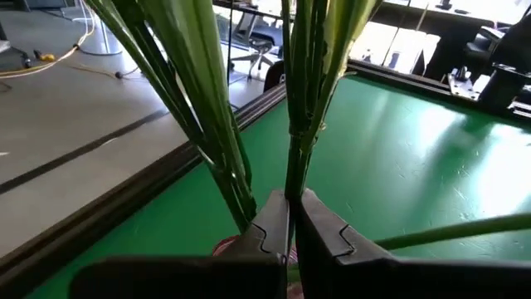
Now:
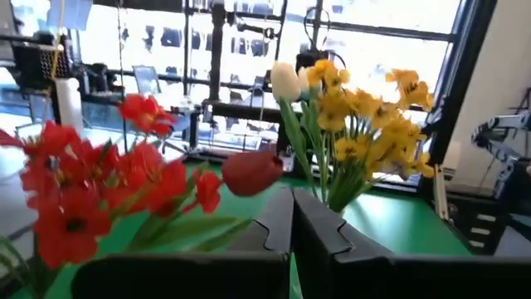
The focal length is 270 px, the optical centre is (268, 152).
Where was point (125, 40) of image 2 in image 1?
out of view
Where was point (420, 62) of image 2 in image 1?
out of view
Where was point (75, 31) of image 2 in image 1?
out of view
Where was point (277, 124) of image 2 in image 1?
[437, 38]
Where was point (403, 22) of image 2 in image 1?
out of view
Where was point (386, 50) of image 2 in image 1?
out of view
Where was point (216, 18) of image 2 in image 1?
out of view
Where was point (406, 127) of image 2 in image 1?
out of view
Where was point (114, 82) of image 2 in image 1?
out of view
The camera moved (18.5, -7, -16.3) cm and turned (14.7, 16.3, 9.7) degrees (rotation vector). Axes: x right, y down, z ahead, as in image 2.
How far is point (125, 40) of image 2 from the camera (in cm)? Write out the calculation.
Same point in image 1: out of view, so can't triangulate
Depth by eye ≈ 349.8 cm
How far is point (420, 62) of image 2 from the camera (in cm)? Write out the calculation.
Same point in image 1: out of view, so can't triangulate
Depth by eye ≈ 326.7 cm
